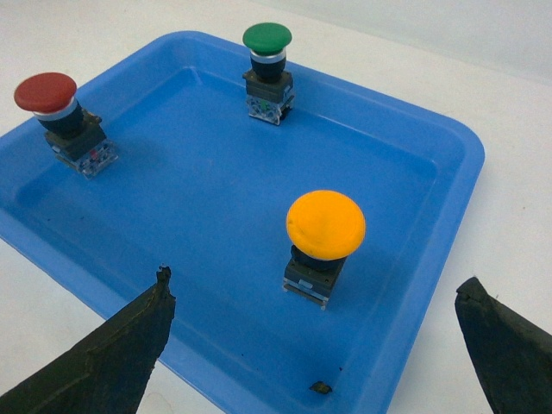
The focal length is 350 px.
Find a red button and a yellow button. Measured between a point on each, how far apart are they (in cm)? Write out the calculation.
Red button: at (46, 92), depth ≈ 22.7 cm
Yellow button: at (326, 223), depth ≈ 16.4 cm
Offset in the image plane ≈ 19.8 cm
Depth offset = 22.7 - 16.4 = 6.3 cm
Distance = √(offset in the image plane² + depth offset²) = √(19.8² + 6.3²) = 20.8 cm
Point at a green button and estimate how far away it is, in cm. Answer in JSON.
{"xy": [266, 36], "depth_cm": 26.3}
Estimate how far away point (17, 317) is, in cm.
21.7
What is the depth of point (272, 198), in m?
0.268
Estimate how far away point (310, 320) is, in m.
0.211
